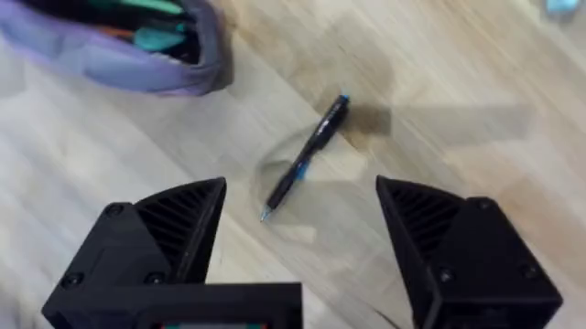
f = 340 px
What depth does the camera see the bag at pixel 137,41 at? Round it.
Answer:
Approx. 28 cm
Between the surface at 385,44 and the surface at 47,162, what's closest to the camera?
Answer:
The surface at 385,44
the camera and the pen at pixel 307,160 less than 22 cm apart?
Answer:
Nope
Report the point-to-point distance between the bag at pixel 137,41 and the pen at pixel 307,160. Round it.
Answer:
Approx. 18 cm
Please tell me the depth of the surface at 260,143 as seen from the camera. Round it.
Answer:
Approx. 33 cm
